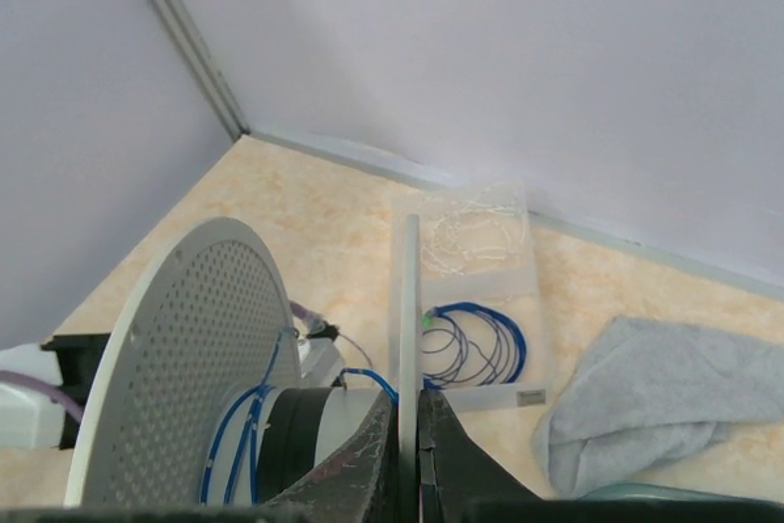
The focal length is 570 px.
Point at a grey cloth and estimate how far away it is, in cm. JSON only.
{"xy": [673, 380], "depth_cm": 56.3}
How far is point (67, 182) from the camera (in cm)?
80.5
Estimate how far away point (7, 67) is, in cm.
69.7
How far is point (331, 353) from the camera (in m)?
0.409
